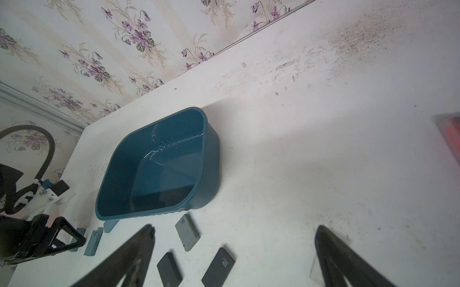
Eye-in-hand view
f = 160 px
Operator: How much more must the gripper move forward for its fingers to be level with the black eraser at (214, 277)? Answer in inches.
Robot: 2.0 in
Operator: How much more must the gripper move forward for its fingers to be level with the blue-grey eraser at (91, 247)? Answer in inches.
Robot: 5.8 in
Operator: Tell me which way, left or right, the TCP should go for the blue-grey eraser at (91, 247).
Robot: left
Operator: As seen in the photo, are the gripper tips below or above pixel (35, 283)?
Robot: above
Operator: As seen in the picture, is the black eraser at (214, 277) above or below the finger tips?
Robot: below
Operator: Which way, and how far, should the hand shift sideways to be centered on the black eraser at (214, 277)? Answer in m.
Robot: left by 0.023 m
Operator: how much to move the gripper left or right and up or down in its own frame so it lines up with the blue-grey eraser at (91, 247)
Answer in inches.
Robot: left by 11.7 in / down by 9.8 in
